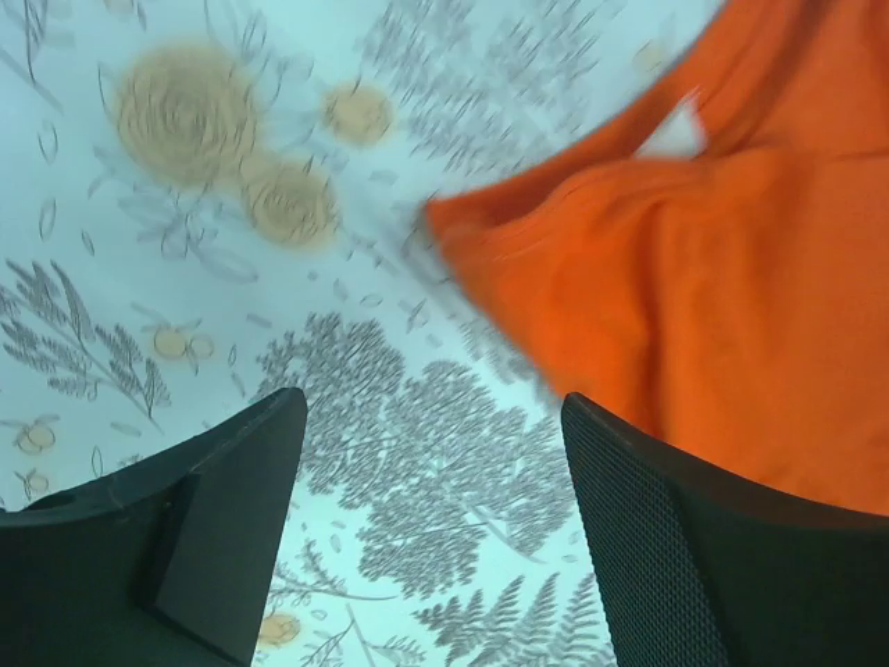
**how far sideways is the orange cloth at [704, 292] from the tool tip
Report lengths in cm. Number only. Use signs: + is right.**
+10.6

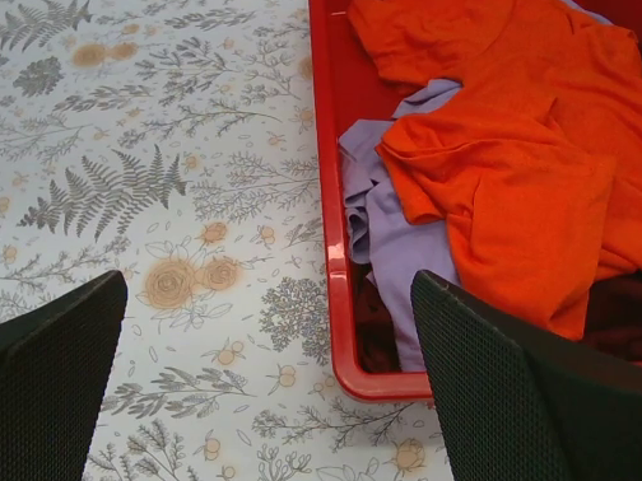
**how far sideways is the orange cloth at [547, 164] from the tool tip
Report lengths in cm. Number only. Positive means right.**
+17.9

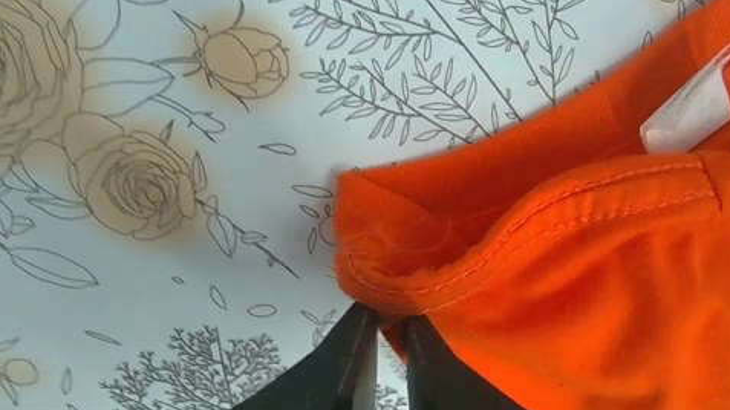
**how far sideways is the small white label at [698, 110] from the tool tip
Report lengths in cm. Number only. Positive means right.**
+8.1

